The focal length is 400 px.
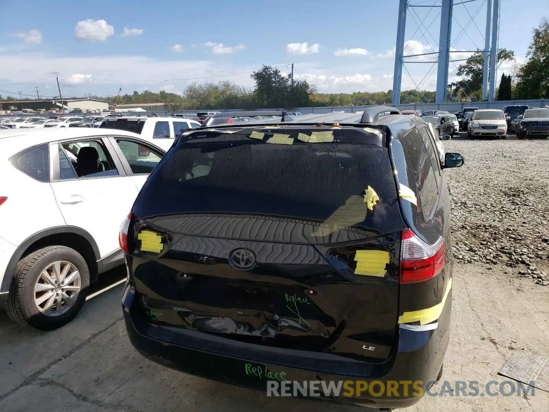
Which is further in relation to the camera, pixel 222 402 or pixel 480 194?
pixel 480 194

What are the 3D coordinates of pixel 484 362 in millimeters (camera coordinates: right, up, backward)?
(1601, -1193, -3039)

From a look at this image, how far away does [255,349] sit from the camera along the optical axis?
85.7 inches

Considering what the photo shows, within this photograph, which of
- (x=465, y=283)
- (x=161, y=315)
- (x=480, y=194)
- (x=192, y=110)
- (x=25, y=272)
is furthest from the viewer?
(x=192, y=110)

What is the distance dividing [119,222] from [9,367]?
164 cm

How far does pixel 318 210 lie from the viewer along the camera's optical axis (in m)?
2.07

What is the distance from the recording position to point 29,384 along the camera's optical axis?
2967 millimetres

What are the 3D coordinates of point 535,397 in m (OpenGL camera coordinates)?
(1.73, -1.27, -2.65)

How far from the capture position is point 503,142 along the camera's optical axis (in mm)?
19781

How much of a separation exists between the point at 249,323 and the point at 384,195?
100 centimetres

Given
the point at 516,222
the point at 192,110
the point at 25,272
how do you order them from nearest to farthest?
the point at 25,272 → the point at 516,222 → the point at 192,110

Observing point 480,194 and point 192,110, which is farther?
point 192,110

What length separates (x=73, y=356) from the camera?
3.29 metres

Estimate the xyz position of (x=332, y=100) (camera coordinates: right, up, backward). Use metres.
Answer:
(10.13, 18.49, -69.94)

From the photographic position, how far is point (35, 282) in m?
3.49

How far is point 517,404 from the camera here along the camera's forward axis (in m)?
2.60

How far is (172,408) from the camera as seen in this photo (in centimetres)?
268

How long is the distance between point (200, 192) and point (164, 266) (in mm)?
486

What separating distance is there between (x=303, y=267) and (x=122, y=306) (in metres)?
1.27

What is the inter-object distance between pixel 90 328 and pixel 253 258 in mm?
2431

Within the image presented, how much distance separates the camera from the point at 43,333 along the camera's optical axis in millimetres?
3670

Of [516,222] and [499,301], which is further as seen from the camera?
[516,222]

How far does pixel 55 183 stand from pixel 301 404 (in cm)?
296
